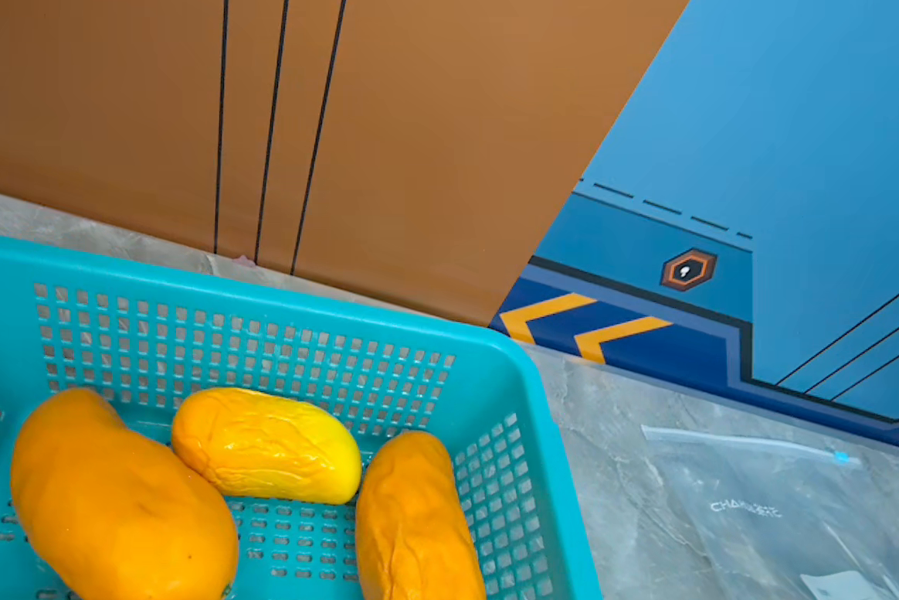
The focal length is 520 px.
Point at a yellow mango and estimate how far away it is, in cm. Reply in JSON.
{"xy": [258, 442], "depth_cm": 30.5}
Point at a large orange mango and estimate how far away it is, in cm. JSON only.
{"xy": [123, 519], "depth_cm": 24.7}
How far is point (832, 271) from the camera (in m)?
0.453
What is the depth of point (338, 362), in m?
0.336
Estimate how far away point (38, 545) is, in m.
0.253
